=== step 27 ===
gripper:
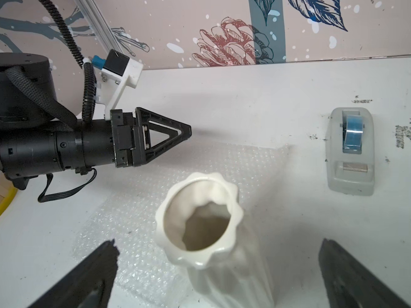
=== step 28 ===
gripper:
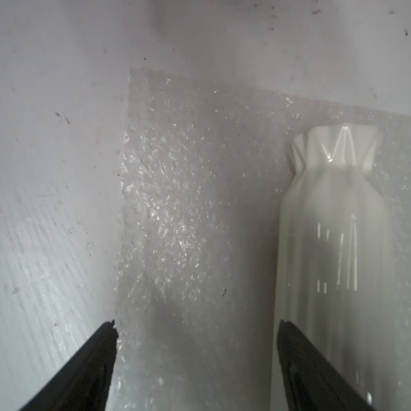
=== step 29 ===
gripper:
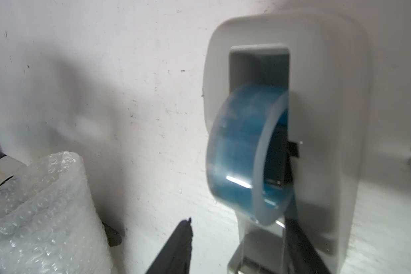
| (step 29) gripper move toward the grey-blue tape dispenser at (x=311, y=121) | 22 millimeters right; 53 millimeters up; 4 millimeters back. |
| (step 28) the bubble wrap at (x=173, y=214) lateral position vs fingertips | 17 millimeters left. |
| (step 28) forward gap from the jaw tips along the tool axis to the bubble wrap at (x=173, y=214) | 69 millimeters. |
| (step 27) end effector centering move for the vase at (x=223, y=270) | 1 millimeter right; 27 millimeters down. |
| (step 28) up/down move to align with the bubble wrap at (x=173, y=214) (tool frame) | 15 millimeters up. |
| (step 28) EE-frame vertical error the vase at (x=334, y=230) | 17 millimeters up. |
